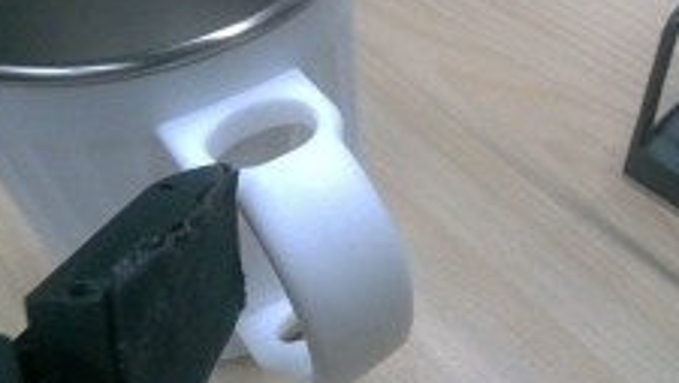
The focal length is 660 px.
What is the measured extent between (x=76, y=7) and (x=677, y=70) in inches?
8.31

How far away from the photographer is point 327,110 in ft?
0.38

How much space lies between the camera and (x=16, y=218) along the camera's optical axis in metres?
0.22

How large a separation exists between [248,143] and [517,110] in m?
0.14

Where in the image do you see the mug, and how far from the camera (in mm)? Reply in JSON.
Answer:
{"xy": [73, 76], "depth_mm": 105}

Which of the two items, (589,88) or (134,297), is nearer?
(134,297)

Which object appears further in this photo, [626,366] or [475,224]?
[475,224]

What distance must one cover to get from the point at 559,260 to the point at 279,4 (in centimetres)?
12.2

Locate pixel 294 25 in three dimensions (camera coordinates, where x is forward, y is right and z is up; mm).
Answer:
(114, -8, 29)

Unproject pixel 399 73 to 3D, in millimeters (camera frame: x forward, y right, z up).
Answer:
(256, 24, 46)

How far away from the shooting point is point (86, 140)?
11.5 cm

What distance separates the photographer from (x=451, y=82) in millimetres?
249

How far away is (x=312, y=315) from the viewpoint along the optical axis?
0.326 feet

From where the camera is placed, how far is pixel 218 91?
0.351 feet

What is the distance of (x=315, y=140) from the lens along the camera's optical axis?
0.10 meters

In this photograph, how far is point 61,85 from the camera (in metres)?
0.10

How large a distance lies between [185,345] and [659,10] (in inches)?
10.50

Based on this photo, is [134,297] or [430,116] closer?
[134,297]
